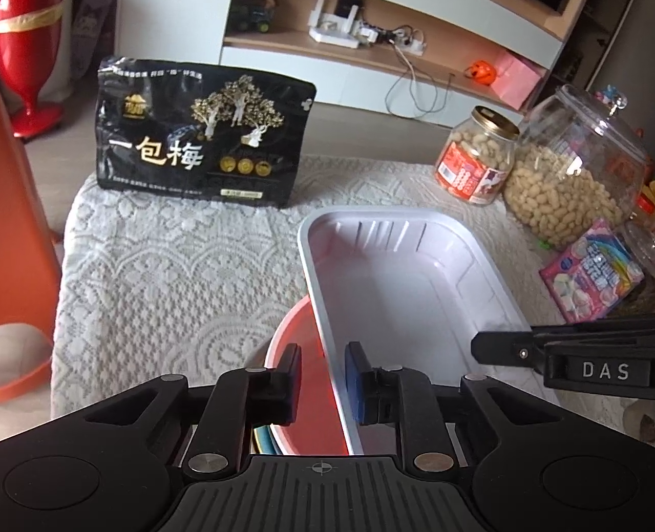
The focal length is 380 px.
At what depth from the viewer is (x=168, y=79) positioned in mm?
333

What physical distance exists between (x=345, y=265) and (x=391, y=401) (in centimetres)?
13.7

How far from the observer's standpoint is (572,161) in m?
0.54

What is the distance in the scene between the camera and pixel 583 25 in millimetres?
1630

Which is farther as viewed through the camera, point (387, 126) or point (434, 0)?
point (387, 126)

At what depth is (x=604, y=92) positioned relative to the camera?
2.15 metres

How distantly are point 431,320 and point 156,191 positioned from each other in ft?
1.13

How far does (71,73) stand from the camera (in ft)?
4.15

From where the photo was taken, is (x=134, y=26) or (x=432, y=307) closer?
(x=432, y=307)

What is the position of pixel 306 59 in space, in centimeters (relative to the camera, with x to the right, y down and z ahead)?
(-8.8, -89.9, 149.4)

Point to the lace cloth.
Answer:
(155,279)

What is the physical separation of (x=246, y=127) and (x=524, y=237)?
485mm

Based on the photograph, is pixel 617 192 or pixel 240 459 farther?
pixel 617 192

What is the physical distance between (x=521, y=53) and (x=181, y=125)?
6.613ft

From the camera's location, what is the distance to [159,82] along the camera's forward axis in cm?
33.2

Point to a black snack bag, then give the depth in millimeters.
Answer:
[202, 136], 377 millimeters

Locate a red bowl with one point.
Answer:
(318, 396)

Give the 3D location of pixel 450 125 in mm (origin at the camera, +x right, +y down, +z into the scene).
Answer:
(674, -762, 1919)

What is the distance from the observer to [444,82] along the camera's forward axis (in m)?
1.73

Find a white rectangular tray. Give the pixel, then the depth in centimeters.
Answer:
[401,275], 23.7 centimeters

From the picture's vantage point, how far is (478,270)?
21.3 cm
